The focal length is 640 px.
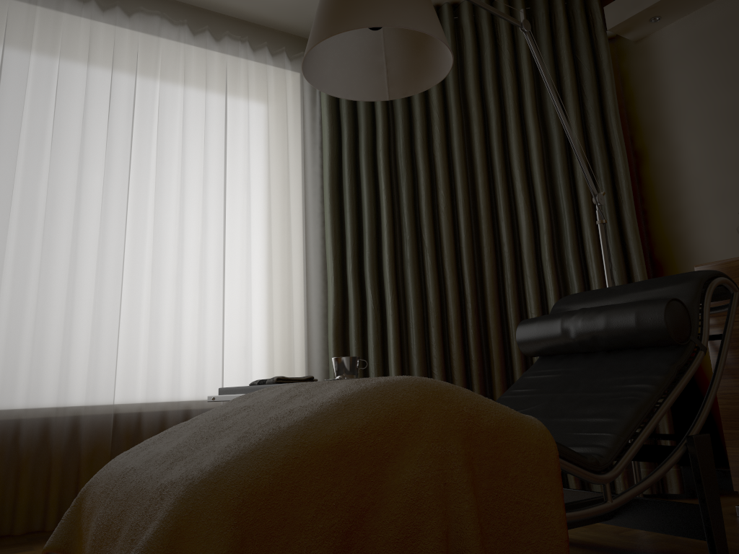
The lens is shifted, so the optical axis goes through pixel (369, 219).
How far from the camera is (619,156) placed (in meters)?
3.04

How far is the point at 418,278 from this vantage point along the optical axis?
10.1ft

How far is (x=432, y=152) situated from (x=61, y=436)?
2.10m

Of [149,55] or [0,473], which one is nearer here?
[0,473]

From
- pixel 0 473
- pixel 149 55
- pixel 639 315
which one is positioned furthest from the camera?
pixel 149 55

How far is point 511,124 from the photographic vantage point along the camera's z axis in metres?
3.21

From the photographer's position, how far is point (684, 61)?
3.06 meters

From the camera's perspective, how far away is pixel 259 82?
337 cm

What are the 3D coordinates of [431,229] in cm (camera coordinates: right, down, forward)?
(31, 5, 313)

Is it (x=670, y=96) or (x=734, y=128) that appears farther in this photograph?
(x=670, y=96)

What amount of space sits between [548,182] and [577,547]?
1.72 m

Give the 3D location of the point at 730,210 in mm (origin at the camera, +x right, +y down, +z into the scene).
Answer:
(1589, -41, 2804)

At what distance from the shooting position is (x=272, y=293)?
3073 millimetres

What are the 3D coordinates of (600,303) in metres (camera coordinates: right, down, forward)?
(0.76, 0.28, 2.10)

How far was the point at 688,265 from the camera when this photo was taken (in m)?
2.94

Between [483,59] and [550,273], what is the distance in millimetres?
1172

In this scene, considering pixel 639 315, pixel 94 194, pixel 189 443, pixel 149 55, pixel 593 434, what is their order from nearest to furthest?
pixel 189 443 < pixel 593 434 < pixel 639 315 < pixel 94 194 < pixel 149 55

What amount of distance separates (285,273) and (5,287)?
1.21 metres

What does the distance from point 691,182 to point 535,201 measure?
2.32ft

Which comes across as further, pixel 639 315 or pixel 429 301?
pixel 429 301

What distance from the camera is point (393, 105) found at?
11.0 ft

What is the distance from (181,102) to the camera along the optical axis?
308 cm

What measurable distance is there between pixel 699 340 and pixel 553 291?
1.17m
